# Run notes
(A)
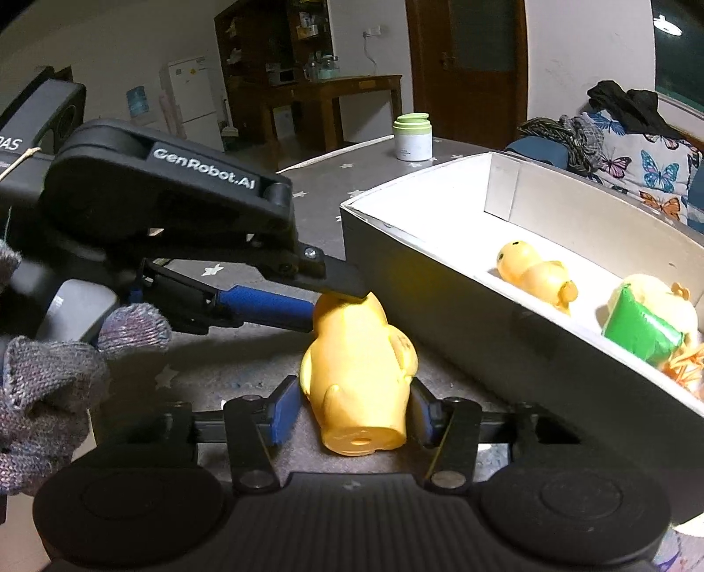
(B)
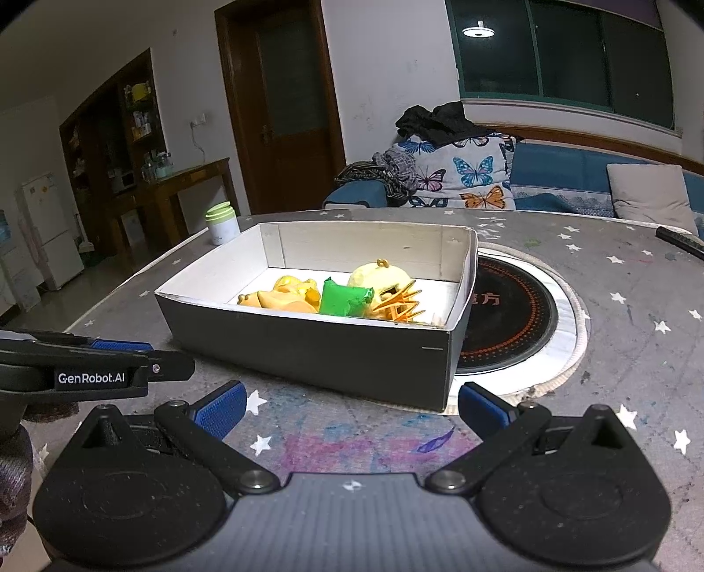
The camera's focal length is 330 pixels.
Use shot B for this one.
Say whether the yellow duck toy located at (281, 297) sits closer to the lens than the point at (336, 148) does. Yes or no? Yes
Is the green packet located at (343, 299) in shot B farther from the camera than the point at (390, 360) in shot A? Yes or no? Yes
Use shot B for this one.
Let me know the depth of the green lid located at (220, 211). 589 mm
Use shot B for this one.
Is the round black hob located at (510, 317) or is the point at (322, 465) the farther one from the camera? The round black hob located at (510, 317)
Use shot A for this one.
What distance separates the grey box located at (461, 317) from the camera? 152 mm
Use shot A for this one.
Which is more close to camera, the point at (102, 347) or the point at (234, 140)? The point at (102, 347)
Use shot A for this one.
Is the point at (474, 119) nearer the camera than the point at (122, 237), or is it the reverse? The point at (122, 237)
